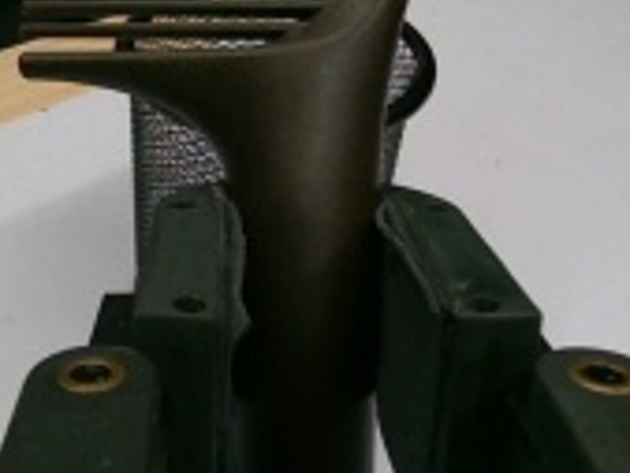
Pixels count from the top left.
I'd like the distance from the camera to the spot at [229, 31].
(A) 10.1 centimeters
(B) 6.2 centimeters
A
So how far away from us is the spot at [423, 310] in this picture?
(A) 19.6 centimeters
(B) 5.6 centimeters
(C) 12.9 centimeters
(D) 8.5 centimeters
D
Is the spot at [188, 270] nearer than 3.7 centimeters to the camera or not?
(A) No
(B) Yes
A
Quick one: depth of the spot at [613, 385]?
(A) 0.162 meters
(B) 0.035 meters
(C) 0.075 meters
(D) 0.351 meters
C
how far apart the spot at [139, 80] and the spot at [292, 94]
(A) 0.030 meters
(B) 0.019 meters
B
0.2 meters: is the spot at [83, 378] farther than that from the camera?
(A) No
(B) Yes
A
